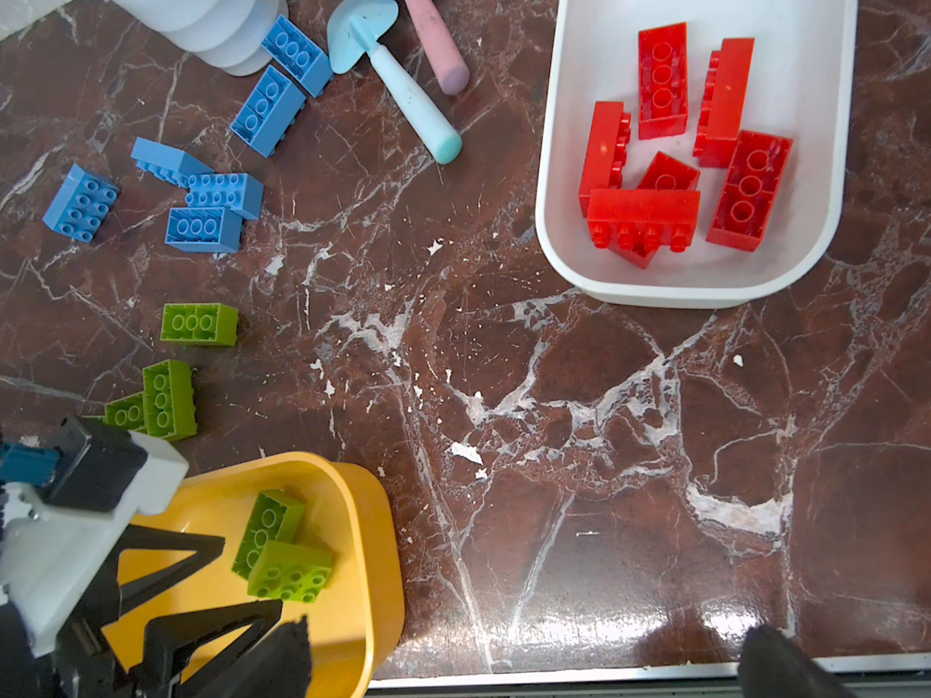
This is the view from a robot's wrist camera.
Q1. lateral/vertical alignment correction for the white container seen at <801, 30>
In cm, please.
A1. Right by 19.1 centimetres; up by 15.7 centimetres.

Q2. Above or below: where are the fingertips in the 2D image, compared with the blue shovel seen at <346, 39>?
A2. Below.

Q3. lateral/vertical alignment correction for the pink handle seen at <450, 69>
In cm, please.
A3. Left by 4.8 centimetres; up by 14.4 centimetres.

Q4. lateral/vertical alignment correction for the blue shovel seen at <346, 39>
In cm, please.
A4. Left by 13.8 centimetres; up by 16.9 centimetres.

